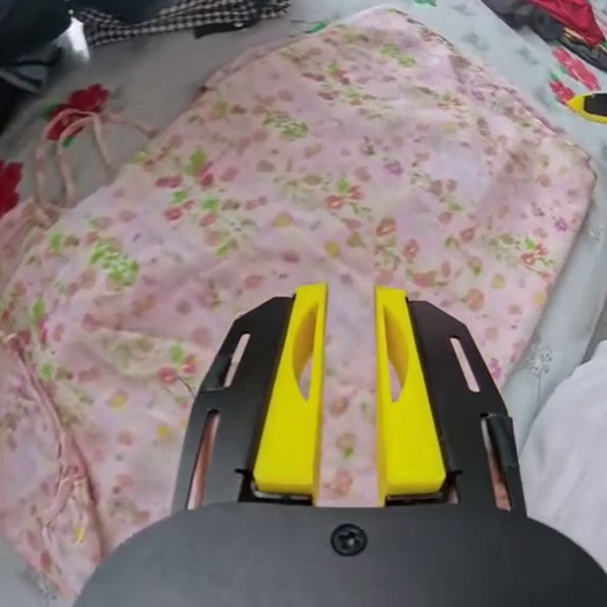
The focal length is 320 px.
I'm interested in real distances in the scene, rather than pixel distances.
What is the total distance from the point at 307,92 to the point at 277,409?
0.307 metres

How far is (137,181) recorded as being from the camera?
9.74 inches

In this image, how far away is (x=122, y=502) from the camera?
0.204 m

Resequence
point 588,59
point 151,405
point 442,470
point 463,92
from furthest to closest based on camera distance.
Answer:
point 588,59
point 463,92
point 151,405
point 442,470

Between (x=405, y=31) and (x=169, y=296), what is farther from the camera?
(x=405, y=31)

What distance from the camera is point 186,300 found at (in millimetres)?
235

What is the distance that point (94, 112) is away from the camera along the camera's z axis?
0.277 m

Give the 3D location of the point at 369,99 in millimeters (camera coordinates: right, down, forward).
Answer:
(61, -206, 280)

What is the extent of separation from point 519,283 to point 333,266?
173mm

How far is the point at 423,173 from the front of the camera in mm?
265

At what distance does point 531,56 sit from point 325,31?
370mm

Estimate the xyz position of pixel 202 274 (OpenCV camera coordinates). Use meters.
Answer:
(-0.075, -0.021, 0.236)

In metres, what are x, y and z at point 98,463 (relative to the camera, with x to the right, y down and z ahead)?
(-0.163, 0.122, 0.208)

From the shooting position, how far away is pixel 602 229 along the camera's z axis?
0.285m

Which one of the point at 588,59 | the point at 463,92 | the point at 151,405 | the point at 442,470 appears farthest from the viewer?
the point at 588,59

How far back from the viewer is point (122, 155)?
268 mm

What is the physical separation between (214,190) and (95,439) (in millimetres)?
219

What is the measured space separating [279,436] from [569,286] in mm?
349

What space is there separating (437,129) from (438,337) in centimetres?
27.6

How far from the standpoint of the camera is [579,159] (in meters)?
0.271

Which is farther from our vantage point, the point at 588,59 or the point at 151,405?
the point at 588,59

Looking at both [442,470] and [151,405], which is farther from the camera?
[151,405]

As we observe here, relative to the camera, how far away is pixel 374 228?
25.3cm
